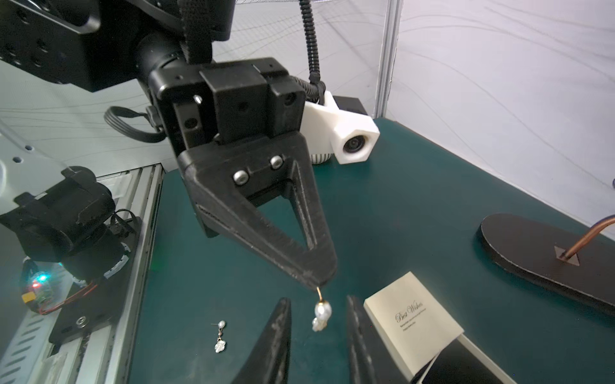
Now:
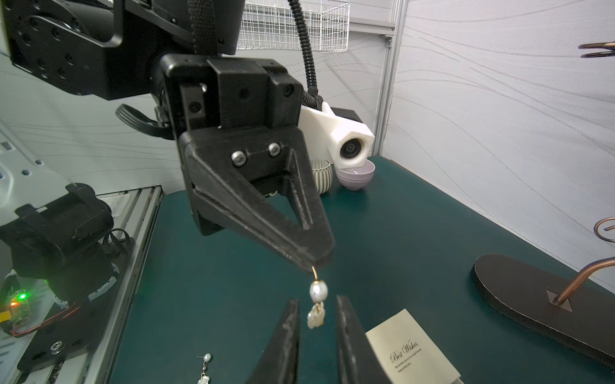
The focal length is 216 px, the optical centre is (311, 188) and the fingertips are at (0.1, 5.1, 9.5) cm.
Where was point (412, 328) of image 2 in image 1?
[416, 290]
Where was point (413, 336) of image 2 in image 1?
[418, 297]
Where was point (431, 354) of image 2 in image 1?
[436, 313]
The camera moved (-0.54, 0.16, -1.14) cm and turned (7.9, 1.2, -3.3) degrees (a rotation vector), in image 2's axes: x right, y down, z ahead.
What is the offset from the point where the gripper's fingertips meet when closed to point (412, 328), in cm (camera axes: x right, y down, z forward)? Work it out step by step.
In image 1: (416, 290)
Lens distortion: small
With the camera's turn undone = (416, 290) rotated by (-7.9, -1.2, 3.3) degrees = (411, 334)
Disparity in y = 334 - 328 = 6 px, too small to triangulate
Depth by eye: about 28.1 cm
Right of the camera: about 13.1 cm
Down from the camera: about 17.1 cm
Offset = (right, down, depth) - fingertips = (13.1, 17.1, 28.1) - (0.1, 5.1, 9.5) = (13.0, 12.0, 18.6) cm
If I closed now, would that point be between the fingertips? no
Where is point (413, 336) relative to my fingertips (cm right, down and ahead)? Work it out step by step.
In image 1: (418, 297)
Lens distortion: small
With the camera's turn undone = (418, 297) rotated by (-7.9, -1.2, 3.3) degrees = (414, 343)
Disparity in y = 343 - 336 = 7 px, too small to triangulate
Depth by eye: about 27.3 cm
Right of the camera: about 12.9 cm
Down from the camera: about 17.5 cm
Offset = (right, down, depth) - fingertips = (12.9, 17.5, 27.3) - (0.1, 5.1, 9.5) = (12.8, 12.4, 17.8) cm
If I closed now, would that point be between the fingertips? no
